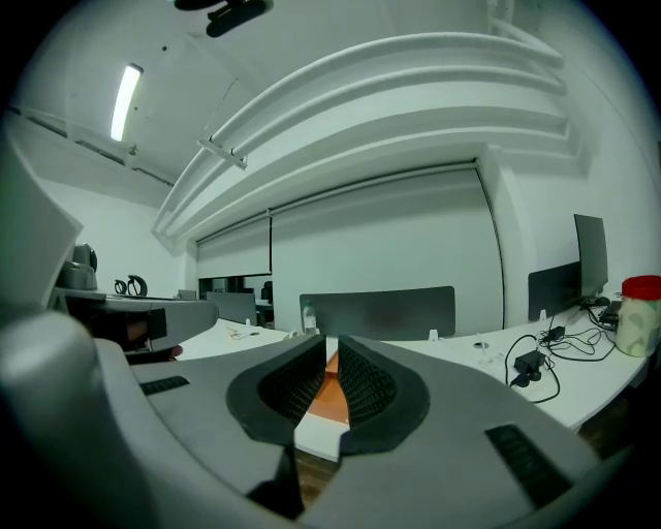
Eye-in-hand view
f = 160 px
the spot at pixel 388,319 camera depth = 72.3 centimeters
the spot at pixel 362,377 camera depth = 7.5 centimeters
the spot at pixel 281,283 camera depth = 136.8 centimeters
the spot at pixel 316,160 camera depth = 111.7 centimeters
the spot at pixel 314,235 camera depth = 125.6 centimeters
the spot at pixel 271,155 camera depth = 112.7 centimeters
